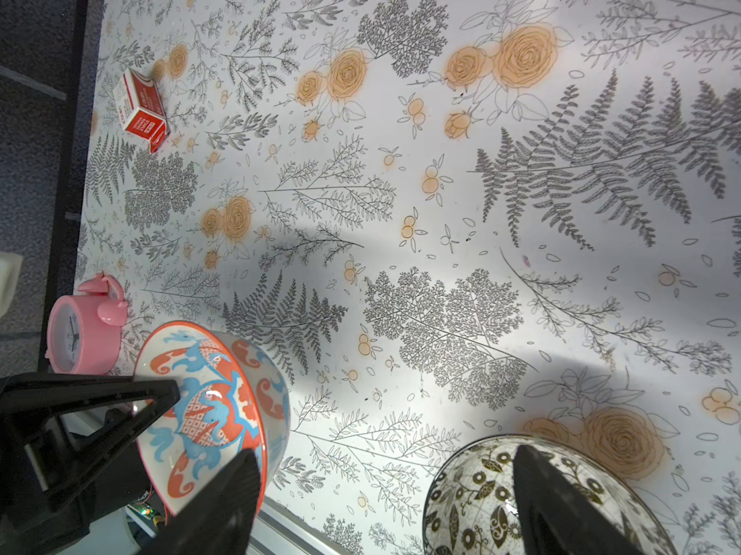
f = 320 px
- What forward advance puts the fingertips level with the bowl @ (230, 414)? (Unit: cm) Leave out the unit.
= 10.2
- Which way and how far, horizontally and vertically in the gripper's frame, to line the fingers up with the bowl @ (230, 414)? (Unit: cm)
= left: 11.3 / down: 9.3
